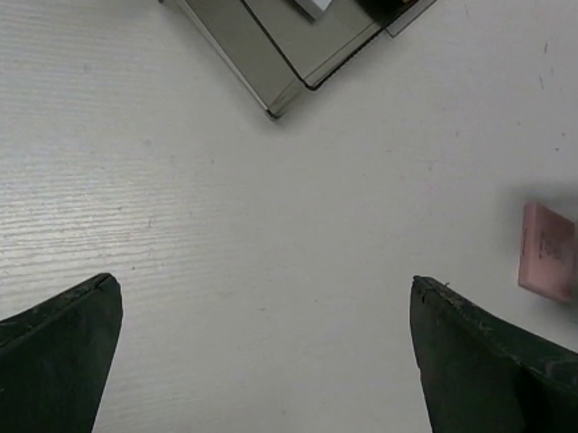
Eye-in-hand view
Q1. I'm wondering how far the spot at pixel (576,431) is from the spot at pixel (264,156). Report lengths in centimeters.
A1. Best guess: 29.1 cm.

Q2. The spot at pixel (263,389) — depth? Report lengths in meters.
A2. Around 0.304 m.

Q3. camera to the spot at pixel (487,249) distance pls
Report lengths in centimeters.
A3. Its depth is about 41.7 cm.

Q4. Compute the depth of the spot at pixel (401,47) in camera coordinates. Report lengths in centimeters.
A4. Looks like 42.6 cm.

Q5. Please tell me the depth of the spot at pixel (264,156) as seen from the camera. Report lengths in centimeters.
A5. 34.3 cm, roughly.

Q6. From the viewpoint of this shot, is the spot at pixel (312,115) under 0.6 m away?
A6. yes

